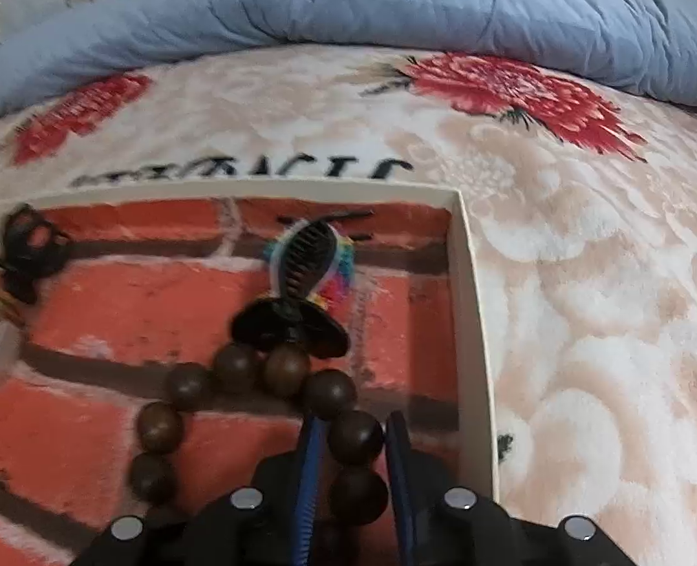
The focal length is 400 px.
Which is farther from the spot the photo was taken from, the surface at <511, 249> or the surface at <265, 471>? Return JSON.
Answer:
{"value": "surface at <511, 249>"}
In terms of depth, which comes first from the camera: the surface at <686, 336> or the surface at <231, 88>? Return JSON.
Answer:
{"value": "surface at <686, 336>"}
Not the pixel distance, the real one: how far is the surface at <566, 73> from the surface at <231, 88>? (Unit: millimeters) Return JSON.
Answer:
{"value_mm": 439}
